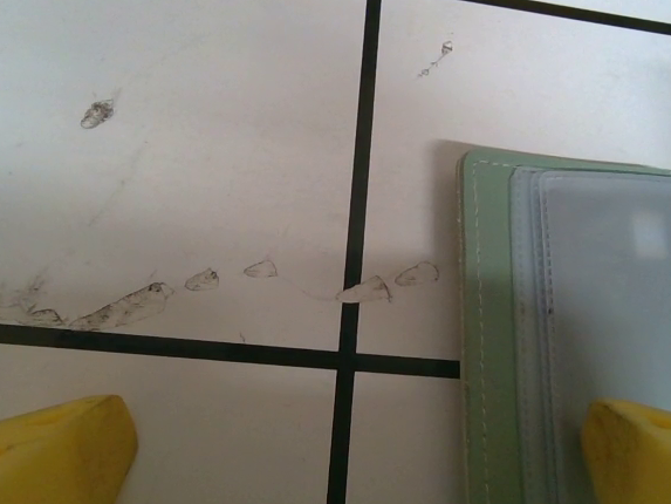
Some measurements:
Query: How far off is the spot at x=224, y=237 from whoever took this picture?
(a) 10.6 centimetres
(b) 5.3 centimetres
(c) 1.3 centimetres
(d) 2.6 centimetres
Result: (a)
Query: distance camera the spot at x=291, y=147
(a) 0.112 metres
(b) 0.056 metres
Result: (a)
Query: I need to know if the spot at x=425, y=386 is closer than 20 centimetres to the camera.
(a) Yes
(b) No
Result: (a)
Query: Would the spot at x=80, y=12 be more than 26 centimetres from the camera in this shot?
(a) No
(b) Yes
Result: (a)
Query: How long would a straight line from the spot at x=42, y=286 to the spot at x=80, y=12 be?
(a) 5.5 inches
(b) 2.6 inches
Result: (b)
